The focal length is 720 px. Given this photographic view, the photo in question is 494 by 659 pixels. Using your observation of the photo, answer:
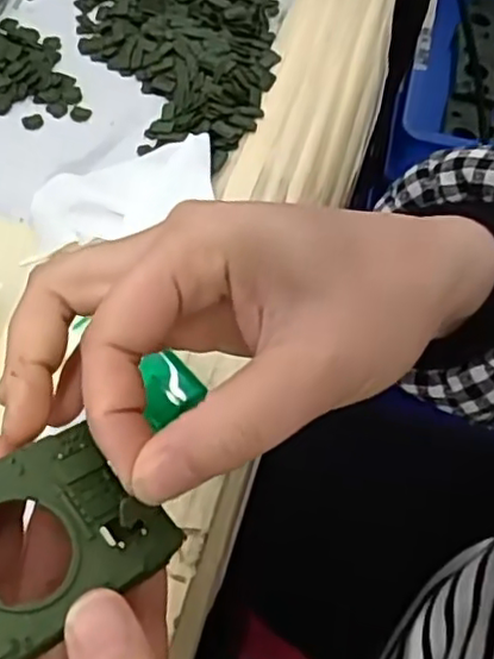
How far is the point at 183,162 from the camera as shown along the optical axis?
37.6cm

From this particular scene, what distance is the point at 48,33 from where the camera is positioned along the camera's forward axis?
1.402 feet

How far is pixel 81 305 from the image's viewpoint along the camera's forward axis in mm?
207

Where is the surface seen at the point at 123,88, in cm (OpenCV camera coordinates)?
(-7.3, -14.2, 41.3)

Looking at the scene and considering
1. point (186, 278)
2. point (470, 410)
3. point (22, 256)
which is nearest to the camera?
point (186, 278)

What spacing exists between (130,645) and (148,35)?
35.4 cm

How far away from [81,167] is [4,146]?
4.7 centimetres

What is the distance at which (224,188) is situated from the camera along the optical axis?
1.230 ft

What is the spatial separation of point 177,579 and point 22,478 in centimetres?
11.3

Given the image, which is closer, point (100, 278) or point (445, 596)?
point (100, 278)

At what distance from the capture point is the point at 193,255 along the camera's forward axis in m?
0.19

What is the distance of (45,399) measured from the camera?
198 mm

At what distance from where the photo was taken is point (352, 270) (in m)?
0.20

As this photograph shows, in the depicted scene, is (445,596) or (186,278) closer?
(186,278)

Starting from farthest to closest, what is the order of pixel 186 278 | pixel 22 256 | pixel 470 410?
pixel 22 256, pixel 470 410, pixel 186 278

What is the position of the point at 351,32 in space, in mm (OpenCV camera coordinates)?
(63, -183, 451)

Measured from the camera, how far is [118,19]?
0.43 m

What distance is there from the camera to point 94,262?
0.21 metres

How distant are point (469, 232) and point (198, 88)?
0.715 feet

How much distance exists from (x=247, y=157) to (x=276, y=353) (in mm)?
217

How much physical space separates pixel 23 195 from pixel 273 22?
0.20 metres

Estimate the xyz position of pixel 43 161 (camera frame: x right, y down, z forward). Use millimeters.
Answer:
(-110, -91, 374)
